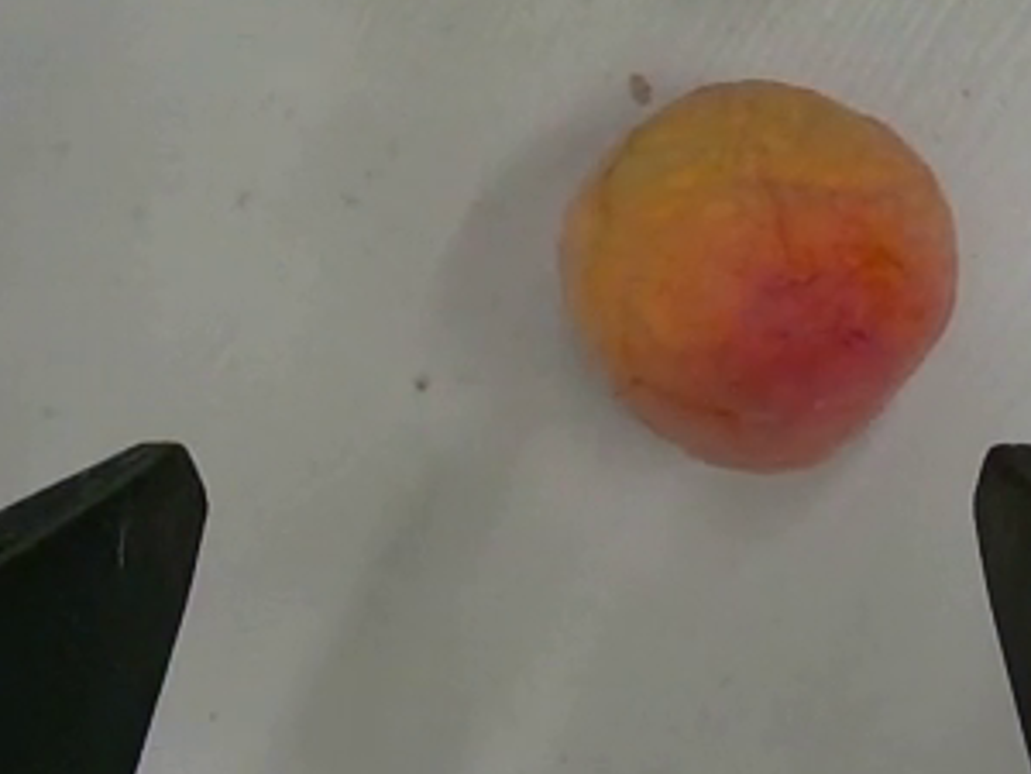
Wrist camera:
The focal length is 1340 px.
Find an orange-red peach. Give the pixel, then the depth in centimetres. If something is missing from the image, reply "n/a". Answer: x=761, y=273, 19 cm
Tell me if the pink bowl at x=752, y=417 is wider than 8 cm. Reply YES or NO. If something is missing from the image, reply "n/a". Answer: n/a
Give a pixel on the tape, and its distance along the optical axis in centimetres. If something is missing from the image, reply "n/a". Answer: n/a
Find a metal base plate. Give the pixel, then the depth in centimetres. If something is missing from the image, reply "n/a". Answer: n/a
